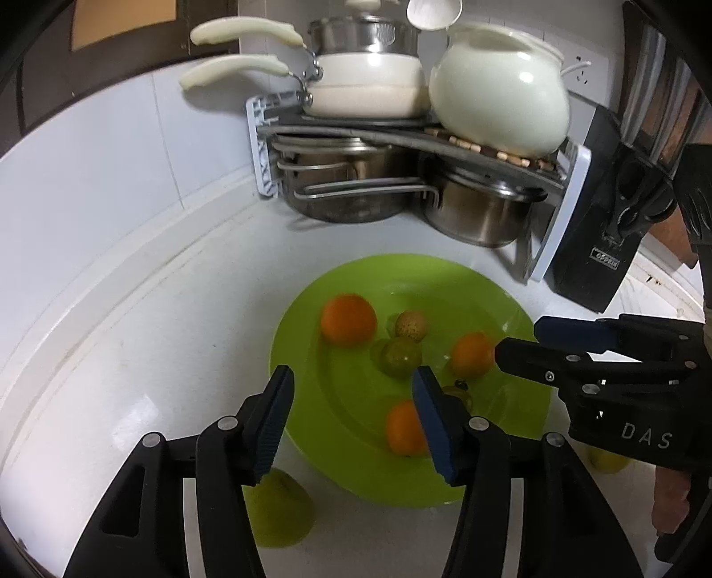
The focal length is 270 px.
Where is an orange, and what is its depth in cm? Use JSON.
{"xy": [347, 322], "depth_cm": 19.1}
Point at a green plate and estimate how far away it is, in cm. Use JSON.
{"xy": [345, 398], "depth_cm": 18.0}
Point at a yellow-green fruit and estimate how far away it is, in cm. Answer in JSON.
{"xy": [280, 508], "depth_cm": 10.1}
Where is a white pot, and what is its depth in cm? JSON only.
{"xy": [498, 91], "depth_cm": 15.2}
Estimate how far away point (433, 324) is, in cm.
22.5
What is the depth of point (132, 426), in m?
0.153
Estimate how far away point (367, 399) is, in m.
0.180
